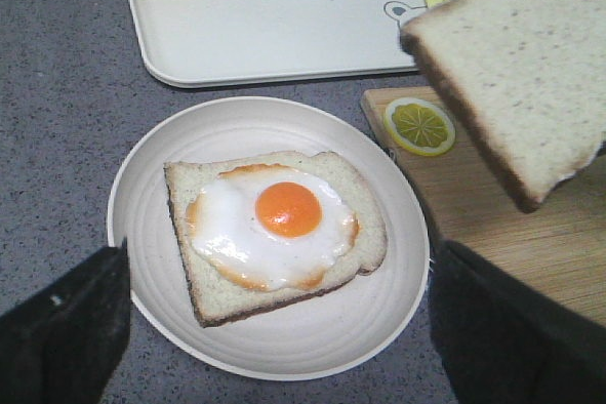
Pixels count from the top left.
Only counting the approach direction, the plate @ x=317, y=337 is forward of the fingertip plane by 6 inches.
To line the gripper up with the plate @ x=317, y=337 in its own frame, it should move 1 inch right and 5 inches down.
